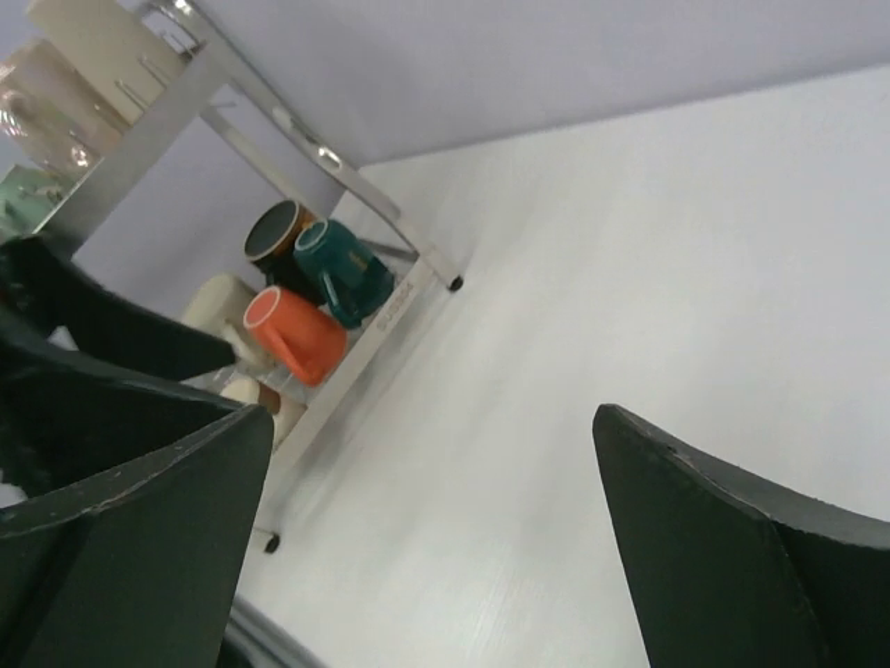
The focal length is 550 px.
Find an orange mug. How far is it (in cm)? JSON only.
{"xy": [303, 337], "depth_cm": 62.2}
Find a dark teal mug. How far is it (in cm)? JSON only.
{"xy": [356, 284], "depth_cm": 64.2}
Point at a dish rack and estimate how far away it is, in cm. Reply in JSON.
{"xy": [217, 66], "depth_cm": 46.9}
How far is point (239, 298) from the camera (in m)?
0.678
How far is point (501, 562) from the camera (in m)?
0.463
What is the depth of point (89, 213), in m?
0.442
